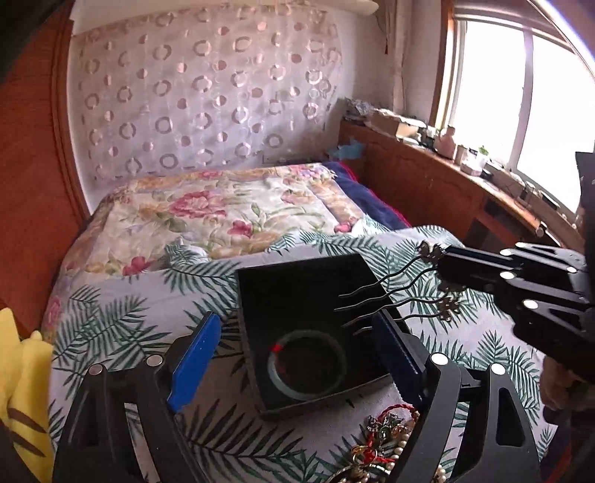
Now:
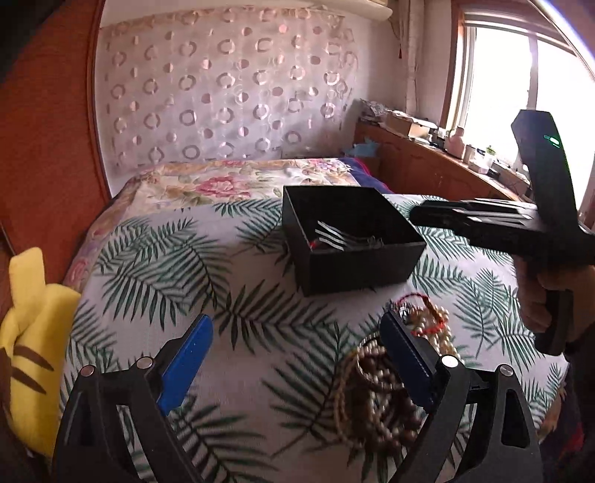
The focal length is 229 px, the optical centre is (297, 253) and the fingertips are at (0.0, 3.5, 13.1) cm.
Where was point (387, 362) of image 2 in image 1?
out of view
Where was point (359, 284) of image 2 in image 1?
[333, 405]
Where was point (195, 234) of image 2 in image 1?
[142, 322]
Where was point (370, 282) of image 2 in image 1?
[347, 400]
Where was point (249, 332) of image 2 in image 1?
[209, 463]
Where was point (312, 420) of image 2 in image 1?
out of view
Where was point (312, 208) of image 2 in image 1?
[269, 297]
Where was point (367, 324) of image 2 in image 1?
[339, 449]
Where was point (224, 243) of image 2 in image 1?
[173, 340]
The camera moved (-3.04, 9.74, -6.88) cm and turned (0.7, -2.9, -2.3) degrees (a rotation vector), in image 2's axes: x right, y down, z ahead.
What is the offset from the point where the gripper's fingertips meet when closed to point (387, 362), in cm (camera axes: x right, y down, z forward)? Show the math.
In image 1: out of view, so can't triangulate
Depth by eye ≈ 16.5 cm
Right of the camera ≈ 7.5 cm
Down from the camera ≈ 9.2 cm
Offset = (right, down, depth) - fingertips = (7.5, 9.2, 16.5) - (0.0, 3.5, 13.1) = (7.5, 5.7, 3.4) cm
Would closing now pinch that exact spot? no
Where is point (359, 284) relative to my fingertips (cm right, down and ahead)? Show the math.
In image 1: (333, 405)
Lens distortion: too large to triangulate
Depth by eye ≈ 22.3 cm
Right of the camera ≈ 6.3 cm
Down from the camera ≈ 3.2 cm
Offset = (right, down, depth) - fingertips = (6.3, 3.2, 22.3) - (0.0, 3.5, 13.1) = (6.3, -0.3, 9.2) cm
Would closing now pinch that exact spot? no
